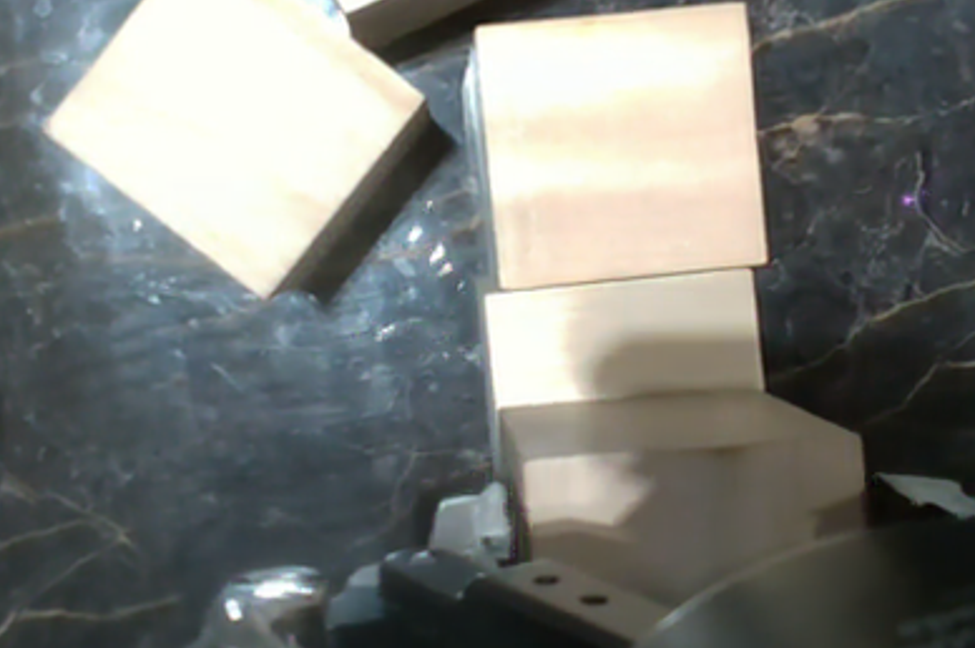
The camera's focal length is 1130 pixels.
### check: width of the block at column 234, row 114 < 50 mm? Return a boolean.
False

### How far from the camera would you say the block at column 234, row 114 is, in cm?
26.2 cm.

